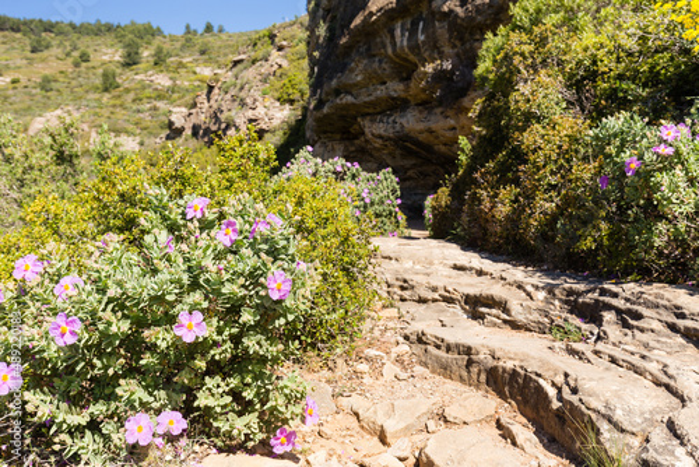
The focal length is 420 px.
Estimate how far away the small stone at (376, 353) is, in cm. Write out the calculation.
Edges: (363, 353), (386, 354)
Physical size ≈ 25.2 cm
Size in the image = √((386 - 363)² + (354 - 353)²) = 23 px
Depth = focal length × physical size / size in the image = 420 × 25.2 / 23 = 460.2 cm
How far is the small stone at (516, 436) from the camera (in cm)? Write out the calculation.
Edges: (496, 422), (540, 453)
Physical size ≈ 39.6 cm
Size in the image = √((540 - 496)² + (453 - 422)²) = 54 px
Depth = focal length × physical size / size in the image = 420 × 39.6 / 54 = 308.0 cm
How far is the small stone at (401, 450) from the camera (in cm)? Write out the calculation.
Edges: (408, 438), (391, 455)
Physical size ≈ 18.0 cm
Size in the image = √((408 - 391)² + (455 - 438)²) = 24 px
Depth = focal length × physical size / size in the image = 420 × 18.0 / 24 = 315.0 cm
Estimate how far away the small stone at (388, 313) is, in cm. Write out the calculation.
Edges: (377, 313), (398, 313)
Physical size ≈ 27.6 cm
Size in the image = 398 - 377 = 21 px
Depth = focal length × physical size / size in the image = 420 × 27.6 / 21 = 552.0 cm
